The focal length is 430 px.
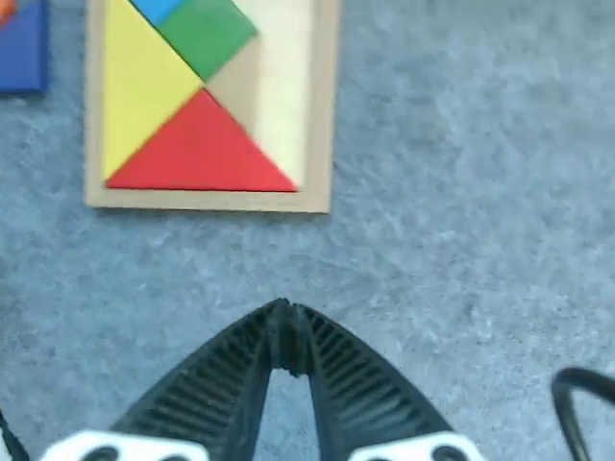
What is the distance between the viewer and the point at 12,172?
0.729 ft

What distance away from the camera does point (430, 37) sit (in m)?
0.21

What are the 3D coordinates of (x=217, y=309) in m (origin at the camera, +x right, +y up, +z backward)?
(-0.051, -0.040, -0.221)

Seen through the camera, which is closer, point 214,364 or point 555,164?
point 214,364

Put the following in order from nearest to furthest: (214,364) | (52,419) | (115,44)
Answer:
(214,364) < (115,44) < (52,419)

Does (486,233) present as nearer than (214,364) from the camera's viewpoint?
No

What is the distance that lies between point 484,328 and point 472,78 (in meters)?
0.12

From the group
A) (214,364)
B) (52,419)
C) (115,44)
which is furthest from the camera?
(52,419)

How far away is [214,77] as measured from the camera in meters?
0.20

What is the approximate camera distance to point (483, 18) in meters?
0.20

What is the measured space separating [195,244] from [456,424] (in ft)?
0.52

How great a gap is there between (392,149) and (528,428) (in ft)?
0.50

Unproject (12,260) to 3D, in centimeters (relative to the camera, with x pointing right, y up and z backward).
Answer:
(-15.9, -1.5, -22.5)

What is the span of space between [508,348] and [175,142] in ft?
0.62

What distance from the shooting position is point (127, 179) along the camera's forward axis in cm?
21.0

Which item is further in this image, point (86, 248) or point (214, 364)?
point (86, 248)

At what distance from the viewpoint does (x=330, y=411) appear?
0.281 feet

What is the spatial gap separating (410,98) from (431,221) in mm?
60

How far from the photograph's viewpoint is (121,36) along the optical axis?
205 mm

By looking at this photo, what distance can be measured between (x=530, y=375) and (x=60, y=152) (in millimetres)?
260

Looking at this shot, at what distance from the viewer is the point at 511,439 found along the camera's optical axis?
215 mm

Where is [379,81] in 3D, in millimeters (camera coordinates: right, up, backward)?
(29, 72, -210)

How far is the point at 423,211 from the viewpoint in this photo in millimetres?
212
